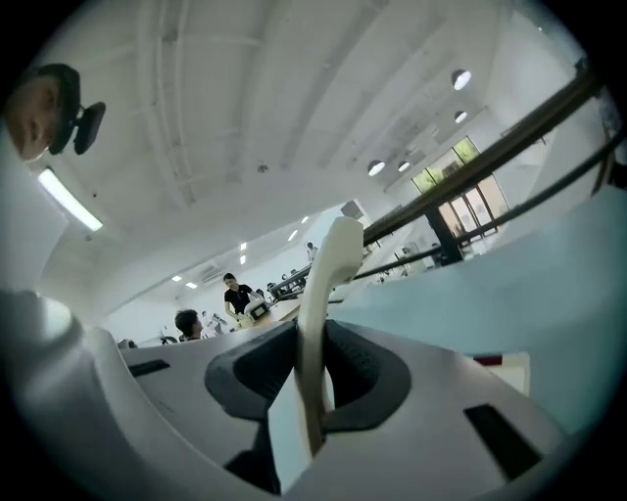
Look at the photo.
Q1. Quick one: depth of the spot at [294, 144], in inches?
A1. 127 in

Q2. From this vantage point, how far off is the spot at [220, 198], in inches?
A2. 119 in

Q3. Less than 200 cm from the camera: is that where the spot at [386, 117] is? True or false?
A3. false

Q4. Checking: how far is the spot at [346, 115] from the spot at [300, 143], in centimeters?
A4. 141 cm

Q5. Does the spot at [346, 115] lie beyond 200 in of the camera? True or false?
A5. false

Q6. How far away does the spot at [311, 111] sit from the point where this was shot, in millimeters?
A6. 2506 mm

